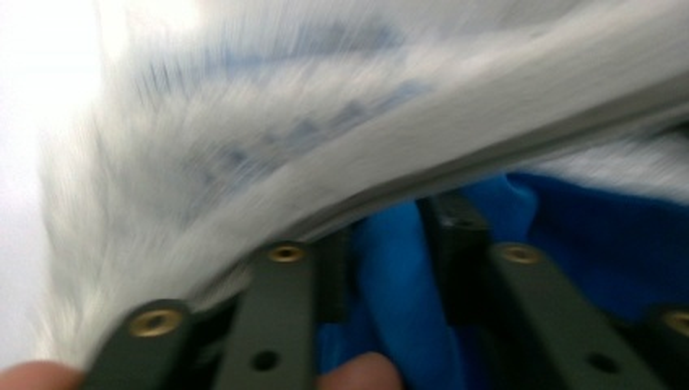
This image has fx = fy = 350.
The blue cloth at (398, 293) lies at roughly 92 mm from the camera.
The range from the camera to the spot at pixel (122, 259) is 126 mm.
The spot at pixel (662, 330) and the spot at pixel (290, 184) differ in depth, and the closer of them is the spot at pixel (662, 330).
